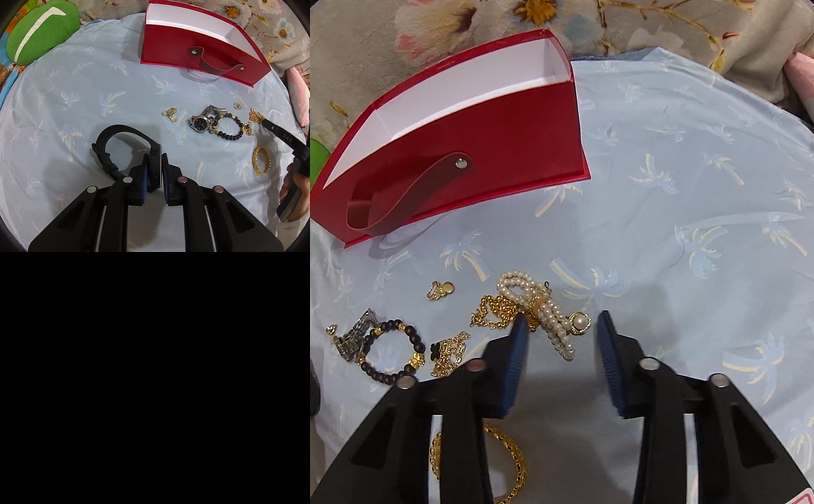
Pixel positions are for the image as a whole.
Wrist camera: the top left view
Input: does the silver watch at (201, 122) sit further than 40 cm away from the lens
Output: no
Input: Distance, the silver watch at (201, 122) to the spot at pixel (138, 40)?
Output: about 27.2 cm
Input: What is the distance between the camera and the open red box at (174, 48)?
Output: about 18.5 cm
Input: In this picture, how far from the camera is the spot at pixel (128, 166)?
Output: about 13.3 cm
